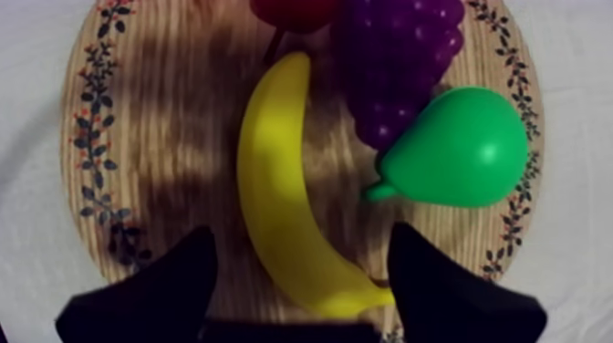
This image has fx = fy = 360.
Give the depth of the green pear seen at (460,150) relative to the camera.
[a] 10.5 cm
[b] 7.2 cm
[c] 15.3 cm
c
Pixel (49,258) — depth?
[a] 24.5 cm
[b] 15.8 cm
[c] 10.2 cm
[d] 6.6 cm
b
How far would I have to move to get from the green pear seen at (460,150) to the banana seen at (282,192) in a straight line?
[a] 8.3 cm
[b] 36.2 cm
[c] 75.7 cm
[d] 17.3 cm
a
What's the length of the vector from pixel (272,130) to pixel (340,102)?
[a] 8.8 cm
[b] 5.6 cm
b
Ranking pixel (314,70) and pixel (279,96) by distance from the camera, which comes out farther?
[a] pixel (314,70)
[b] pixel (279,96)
a
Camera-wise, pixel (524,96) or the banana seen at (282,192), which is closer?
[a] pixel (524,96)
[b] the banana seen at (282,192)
b
